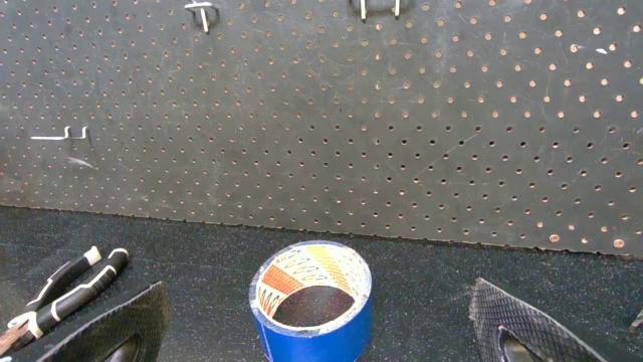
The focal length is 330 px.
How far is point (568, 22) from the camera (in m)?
0.247
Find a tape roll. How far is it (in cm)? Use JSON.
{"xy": [315, 262], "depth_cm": 28.0}
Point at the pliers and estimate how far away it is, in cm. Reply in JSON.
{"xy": [52, 306], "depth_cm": 28.5}
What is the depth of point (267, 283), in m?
0.249
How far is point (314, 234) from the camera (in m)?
0.364
